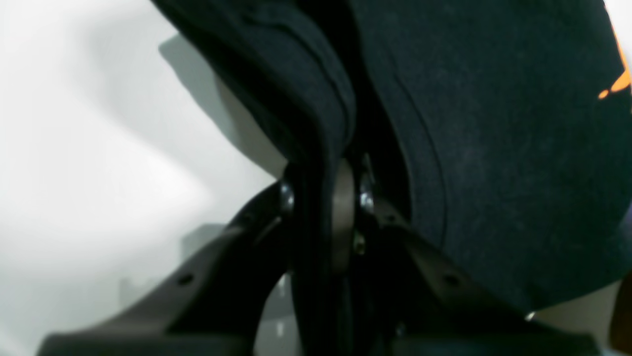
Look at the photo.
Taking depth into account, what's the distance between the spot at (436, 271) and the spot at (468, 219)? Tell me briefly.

My estimate is 10.1 centimeters.

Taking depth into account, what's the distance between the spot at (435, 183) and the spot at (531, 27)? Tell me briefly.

My estimate is 10.6 centimeters.

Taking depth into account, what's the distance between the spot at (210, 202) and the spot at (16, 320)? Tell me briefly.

My estimate is 9.2 centimeters.

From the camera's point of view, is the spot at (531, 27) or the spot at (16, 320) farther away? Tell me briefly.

The spot at (531, 27) is further.

